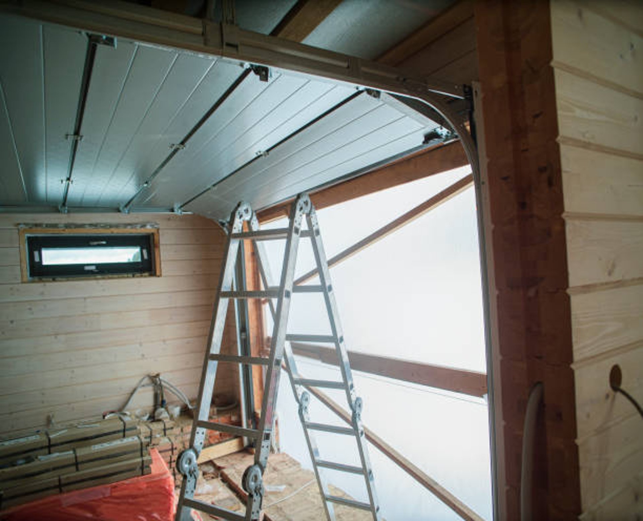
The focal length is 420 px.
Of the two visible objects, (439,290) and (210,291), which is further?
(210,291)

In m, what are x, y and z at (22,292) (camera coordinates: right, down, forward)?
(-2.71, 0.29, 3.80)

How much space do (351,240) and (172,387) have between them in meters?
2.59

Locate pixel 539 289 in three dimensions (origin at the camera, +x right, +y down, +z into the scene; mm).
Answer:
(500, 67, 963)

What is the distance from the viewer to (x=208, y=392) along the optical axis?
219cm

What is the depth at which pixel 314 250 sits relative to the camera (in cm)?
236

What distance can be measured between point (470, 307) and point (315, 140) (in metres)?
1.19

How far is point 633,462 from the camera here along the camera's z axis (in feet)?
3.59

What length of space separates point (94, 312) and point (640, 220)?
4313mm

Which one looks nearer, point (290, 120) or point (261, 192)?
point (290, 120)

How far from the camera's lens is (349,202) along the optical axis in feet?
10.4

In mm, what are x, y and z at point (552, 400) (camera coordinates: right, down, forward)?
(516, 315, 938)

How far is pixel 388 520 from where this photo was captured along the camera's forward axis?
9.46 feet

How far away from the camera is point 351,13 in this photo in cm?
133

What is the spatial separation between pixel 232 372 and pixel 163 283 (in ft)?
4.17

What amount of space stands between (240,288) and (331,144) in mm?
2597

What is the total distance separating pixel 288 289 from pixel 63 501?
2.12 m

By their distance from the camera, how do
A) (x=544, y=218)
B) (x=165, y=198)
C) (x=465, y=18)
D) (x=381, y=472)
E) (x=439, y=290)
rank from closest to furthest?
1. (x=544, y=218)
2. (x=465, y=18)
3. (x=439, y=290)
4. (x=381, y=472)
5. (x=165, y=198)

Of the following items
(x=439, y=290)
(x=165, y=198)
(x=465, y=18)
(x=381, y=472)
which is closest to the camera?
(x=465, y=18)

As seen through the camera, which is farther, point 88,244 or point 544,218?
point 88,244

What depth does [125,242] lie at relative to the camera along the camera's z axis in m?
4.26

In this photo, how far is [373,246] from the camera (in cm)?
292

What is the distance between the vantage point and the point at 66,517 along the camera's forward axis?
2531 mm
